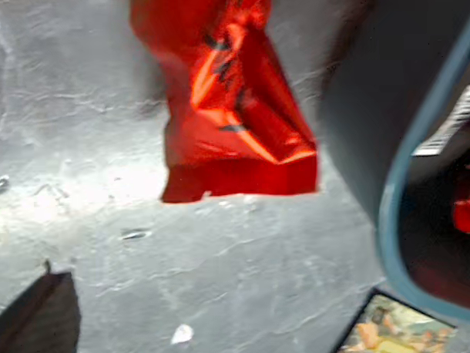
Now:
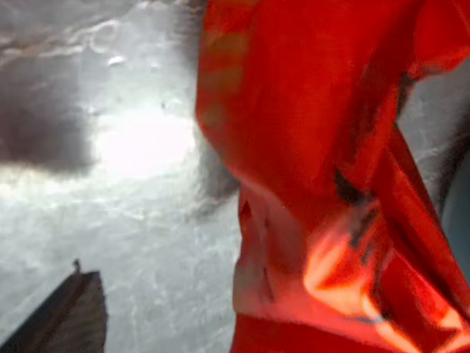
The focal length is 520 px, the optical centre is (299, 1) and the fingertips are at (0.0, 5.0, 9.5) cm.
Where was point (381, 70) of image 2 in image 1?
out of view
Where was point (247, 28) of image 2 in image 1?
out of view
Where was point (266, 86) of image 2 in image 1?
out of view
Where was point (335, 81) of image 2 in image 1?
out of view
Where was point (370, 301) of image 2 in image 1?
[232, 115]
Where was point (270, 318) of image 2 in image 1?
[188, 162]
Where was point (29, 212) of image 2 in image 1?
[27, 100]
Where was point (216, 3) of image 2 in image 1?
out of view
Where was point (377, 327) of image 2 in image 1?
[238, 133]
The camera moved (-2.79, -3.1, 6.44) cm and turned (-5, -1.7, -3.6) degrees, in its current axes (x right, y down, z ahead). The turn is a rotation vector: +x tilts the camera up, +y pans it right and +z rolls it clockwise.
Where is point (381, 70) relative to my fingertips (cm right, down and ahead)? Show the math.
Same point in image 1: out of view, so can't triangulate
Estimated depth: about 8.6 cm
Right of the camera = (x - centre x) * depth / focal length = (381 - 299) * 8.6 / 520 = 1.4 cm
Down from the camera = (y - centre y) * depth / focal length = (70 - 1) * 8.6 / 520 = 1.1 cm
From the fingertips = (right, down, depth) - fingertips = (1.4, 1.1, 8.6) - (0.0, 5.0, 9.5) = (1.4, -3.9, -0.9) cm
Between the fingers? no
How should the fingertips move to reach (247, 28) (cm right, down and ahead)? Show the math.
Same point in image 1: out of view, so can't triangulate
Estimated depth: about 9.4 cm
Right of the camera = (x - centre x) * depth / focal length = (247 - 299) * 9.4 / 520 = -0.9 cm
Down from the camera = (y - centre y) * depth / focal length = (28 - 1) * 9.4 / 520 = 0.5 cm
From the fingertips = (right, down, depth) - fingertips = (-0.9, 0.5, 9.4) - (0.0, 5.0, 9.5) = (-0.9, -4.5, -0.1) cm
Between the fingers? no
